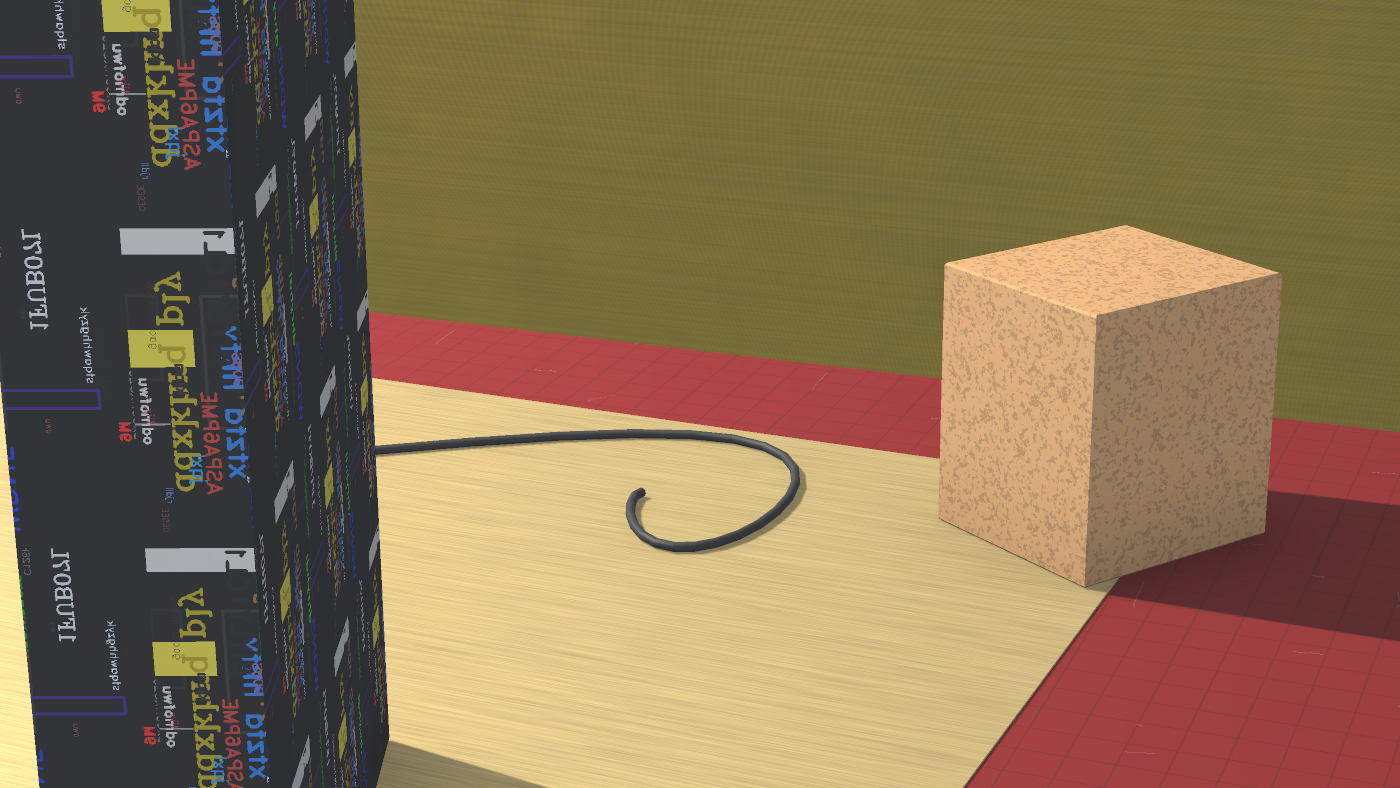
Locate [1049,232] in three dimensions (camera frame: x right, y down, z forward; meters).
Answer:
(0.176, -0.081, 1.344)

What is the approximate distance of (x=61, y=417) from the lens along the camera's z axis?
57.7 centimetres

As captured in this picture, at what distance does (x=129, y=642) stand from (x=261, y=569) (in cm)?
3.3

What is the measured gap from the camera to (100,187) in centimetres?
56.0

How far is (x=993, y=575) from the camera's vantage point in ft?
3.086

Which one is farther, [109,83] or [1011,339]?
[1011,339]

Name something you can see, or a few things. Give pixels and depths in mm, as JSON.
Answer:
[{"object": "box", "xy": [1107, 401], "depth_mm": 910}]

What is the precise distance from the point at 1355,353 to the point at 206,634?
835 mm

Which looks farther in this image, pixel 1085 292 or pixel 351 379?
pixel 1085 292

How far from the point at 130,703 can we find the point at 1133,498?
435 mm

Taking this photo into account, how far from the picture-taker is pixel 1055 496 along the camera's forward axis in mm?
932

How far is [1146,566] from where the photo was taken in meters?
0.944

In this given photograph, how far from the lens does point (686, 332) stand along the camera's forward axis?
1437 millimetres

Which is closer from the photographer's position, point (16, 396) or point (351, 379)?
point (16, 396)

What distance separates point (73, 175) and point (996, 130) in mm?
832

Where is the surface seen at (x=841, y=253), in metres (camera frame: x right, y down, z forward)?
(0.074, -0.073, 1.389)

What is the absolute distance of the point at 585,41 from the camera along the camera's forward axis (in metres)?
1.406

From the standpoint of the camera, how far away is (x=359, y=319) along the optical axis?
0.756m
